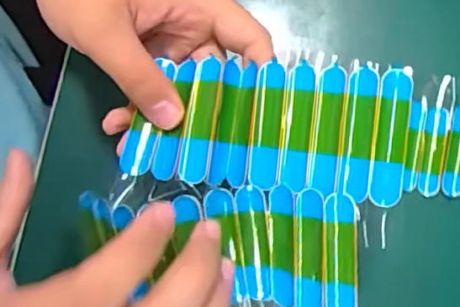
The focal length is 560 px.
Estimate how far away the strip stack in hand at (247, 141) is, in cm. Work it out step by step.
Endpoints: (137, 115), (408, 149)
True size: about 13.5 cm
Size in pixels = sqrt((408 - 137)^2 + (149 - 115)^2) = 273 px
Depth = focal length * true size / size in pixels = 560 * 13.5 / 273 = 27.7 cm
